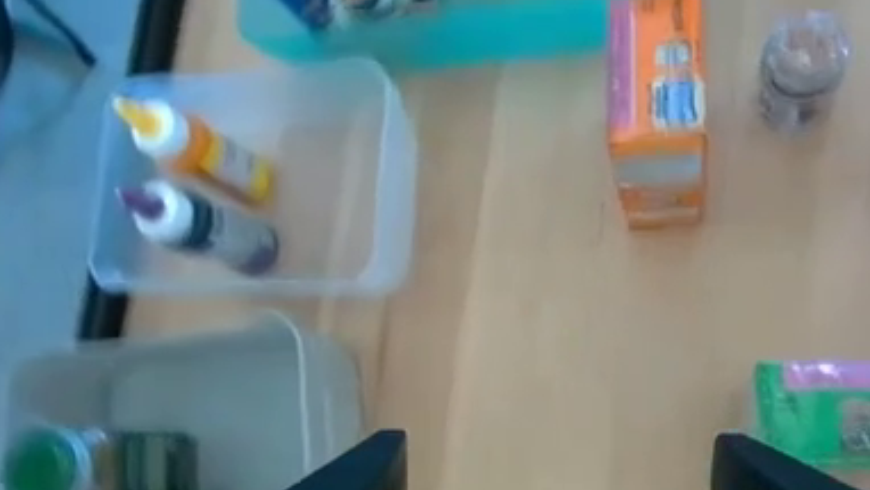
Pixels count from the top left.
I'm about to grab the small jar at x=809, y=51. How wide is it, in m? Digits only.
0.038
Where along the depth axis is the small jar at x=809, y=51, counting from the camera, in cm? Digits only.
35.0
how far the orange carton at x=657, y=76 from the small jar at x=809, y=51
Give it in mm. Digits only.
105
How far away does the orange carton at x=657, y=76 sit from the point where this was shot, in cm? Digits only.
29.8
